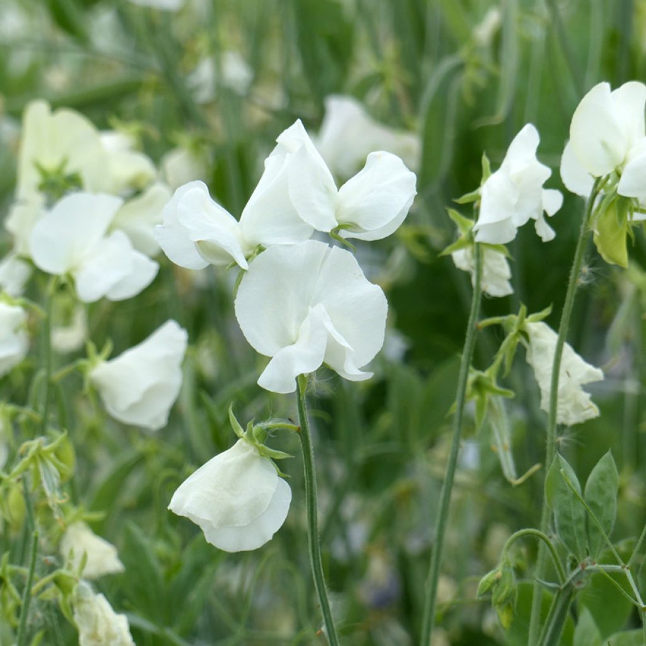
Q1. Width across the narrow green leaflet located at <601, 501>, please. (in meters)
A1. roughly 0.009 meters

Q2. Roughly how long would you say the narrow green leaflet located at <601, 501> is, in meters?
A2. roughly 0.031 meters

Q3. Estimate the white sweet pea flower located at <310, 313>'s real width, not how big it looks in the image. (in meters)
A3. roughly 0.043 meters

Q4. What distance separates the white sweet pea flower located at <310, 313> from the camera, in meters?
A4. roughly 0.405 meters

